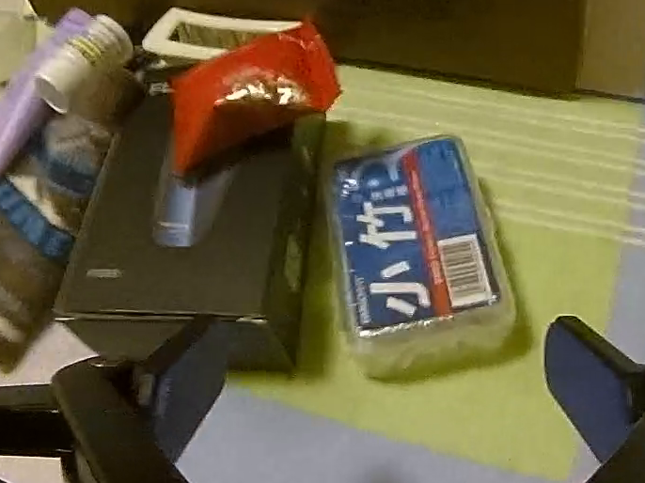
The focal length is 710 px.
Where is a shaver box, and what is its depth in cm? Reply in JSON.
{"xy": [169, 249], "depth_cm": 23.4}
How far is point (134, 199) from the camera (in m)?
0.25
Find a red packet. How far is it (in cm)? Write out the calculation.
Position in the image: (263, 84)
Endpoints: (174, 127), (330, 56)
Span in pixels = √((330 - 174)² + (127 - 56)²) = 171 px
Physical span ≈ 6.4 cm
Distance from the camera = focal length × physical span / span in pixels = 710 × 6.4 / 171 = 26.6 cm
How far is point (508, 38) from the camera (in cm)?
29.9
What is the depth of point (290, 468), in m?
0.22
